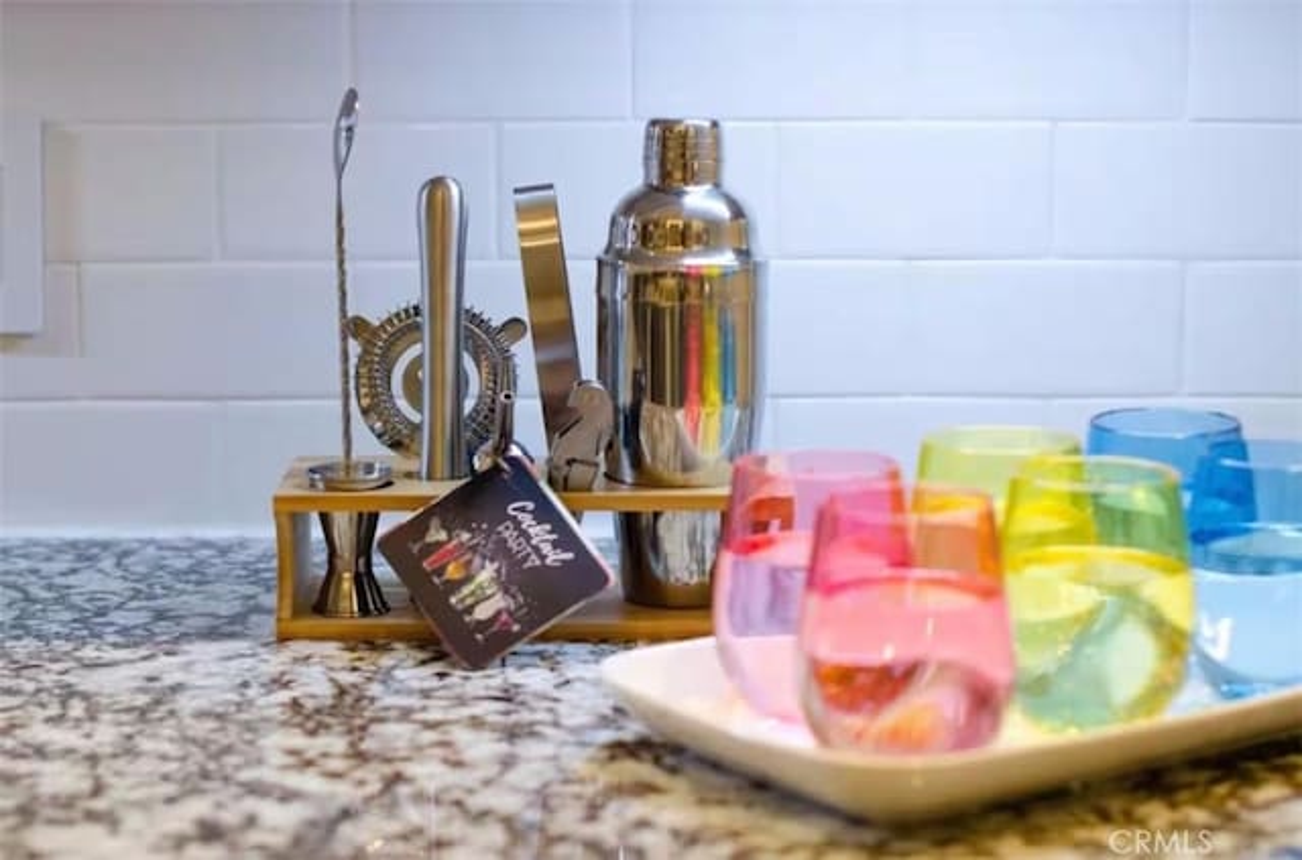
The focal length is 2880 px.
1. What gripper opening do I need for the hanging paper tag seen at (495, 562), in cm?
8.3 cm
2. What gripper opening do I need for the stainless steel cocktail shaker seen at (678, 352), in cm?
7.6 cm
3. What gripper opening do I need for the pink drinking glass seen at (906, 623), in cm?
8.2 cm
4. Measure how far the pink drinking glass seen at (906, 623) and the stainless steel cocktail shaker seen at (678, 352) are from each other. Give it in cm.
30.5 cm
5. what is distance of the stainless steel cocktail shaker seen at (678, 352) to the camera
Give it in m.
1.382 m
